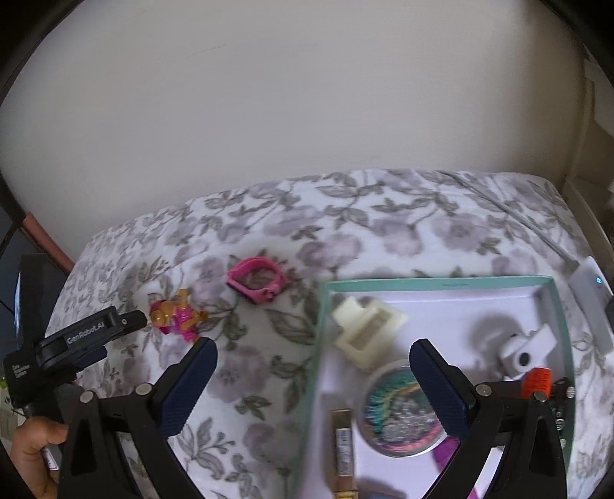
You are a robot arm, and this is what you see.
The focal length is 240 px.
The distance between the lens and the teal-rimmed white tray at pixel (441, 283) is 17.7 cm.
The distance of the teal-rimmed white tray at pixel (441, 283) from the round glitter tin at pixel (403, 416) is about 11.1 cm.
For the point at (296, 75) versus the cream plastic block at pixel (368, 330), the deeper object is the point at (296, 75).
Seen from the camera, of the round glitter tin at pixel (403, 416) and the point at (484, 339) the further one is the point at (484, 339).
